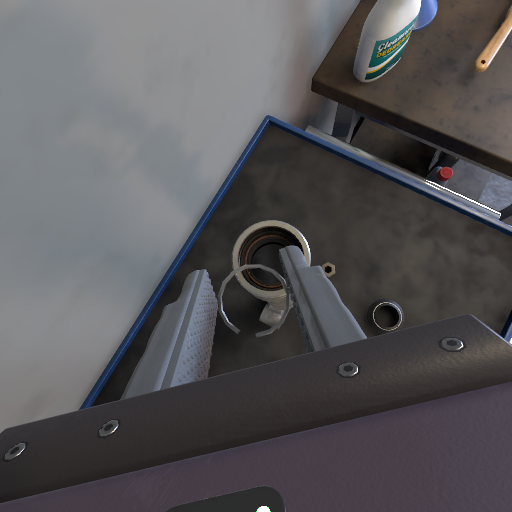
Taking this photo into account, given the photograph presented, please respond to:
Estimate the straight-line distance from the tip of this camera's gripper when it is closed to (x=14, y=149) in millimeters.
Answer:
174

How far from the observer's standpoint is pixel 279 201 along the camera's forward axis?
520mm

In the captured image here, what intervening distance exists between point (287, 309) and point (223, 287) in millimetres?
39

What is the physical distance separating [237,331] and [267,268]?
3.9 cm

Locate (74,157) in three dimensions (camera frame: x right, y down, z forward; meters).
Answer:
(-0.141, -0.077, 0.256)

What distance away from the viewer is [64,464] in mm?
62

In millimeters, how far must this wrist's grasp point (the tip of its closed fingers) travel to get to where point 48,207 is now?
181

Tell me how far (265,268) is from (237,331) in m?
0.039

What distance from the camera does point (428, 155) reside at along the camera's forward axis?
125.1 centimetres

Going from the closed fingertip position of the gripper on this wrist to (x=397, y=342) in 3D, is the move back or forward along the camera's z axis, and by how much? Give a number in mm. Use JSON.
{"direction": "back", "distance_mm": 116}

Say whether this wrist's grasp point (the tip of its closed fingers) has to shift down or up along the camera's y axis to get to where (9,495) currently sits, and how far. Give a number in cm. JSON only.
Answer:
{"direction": "down", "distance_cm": 3.0}

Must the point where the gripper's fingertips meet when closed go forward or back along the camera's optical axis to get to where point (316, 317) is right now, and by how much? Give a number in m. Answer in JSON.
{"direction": "back", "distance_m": 0.080}

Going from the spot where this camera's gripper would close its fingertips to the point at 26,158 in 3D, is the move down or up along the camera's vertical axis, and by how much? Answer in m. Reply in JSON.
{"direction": "up", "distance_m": 0.078}

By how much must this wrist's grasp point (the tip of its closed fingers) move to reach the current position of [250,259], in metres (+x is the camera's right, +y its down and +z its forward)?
(0.001, -0.010, 0.044)

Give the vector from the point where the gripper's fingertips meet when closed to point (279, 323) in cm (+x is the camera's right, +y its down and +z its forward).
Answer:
(1.8, 2.5, -0.4)

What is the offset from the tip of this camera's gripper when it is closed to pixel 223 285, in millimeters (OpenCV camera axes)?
(-14, 5, 4)

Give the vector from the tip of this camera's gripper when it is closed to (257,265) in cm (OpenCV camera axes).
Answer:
(0.6, -0.7, 0.5)

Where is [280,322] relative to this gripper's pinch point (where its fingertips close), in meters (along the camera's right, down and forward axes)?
(0.018, 0.024, -0.004)

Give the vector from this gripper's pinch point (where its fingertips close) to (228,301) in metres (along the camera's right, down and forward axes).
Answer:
(-0.037, 0.056, 0.309)

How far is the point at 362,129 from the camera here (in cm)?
130.3
